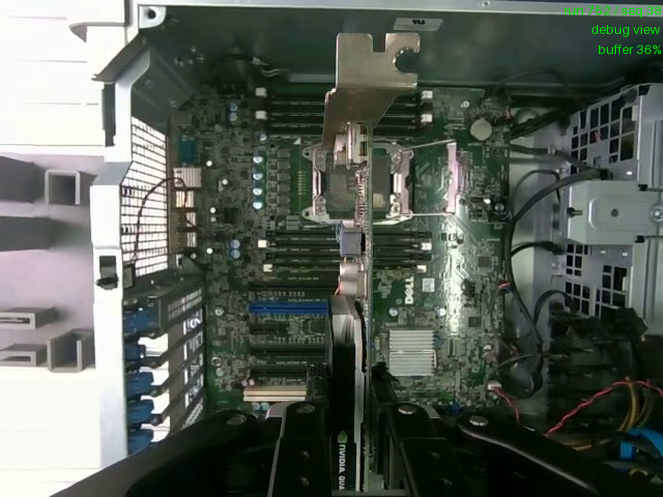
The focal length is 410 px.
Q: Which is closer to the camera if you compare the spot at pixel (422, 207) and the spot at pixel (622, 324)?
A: The spot at pixel (622, 324) is the nearer one.
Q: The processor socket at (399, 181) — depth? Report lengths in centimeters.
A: Estimated at 37.4 cm.
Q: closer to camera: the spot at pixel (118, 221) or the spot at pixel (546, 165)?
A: The spot at pixel (118, 221), by the look of it.
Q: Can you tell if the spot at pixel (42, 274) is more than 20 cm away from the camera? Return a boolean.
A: True
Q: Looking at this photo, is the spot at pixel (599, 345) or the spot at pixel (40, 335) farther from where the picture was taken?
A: The spot at pixel (40, 335) is further.
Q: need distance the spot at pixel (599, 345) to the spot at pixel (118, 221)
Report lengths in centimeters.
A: ~35.5 cm
